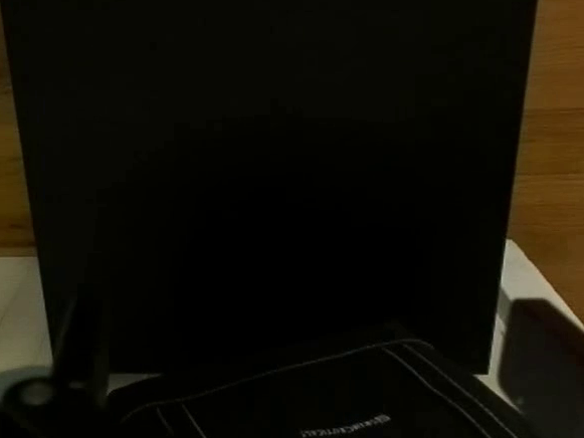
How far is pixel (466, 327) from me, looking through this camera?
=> I'd estimate 0.873 metres.
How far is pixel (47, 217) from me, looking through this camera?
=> I'd estimate 0.789 metres.
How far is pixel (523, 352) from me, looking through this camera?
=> I'd estimate 0.162 metres.
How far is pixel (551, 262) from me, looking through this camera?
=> I'd estimate 1.415 metres.
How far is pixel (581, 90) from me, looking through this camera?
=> I'd estimate 1.292 metres.
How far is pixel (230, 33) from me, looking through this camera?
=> I'd estimate 0.730 metres.
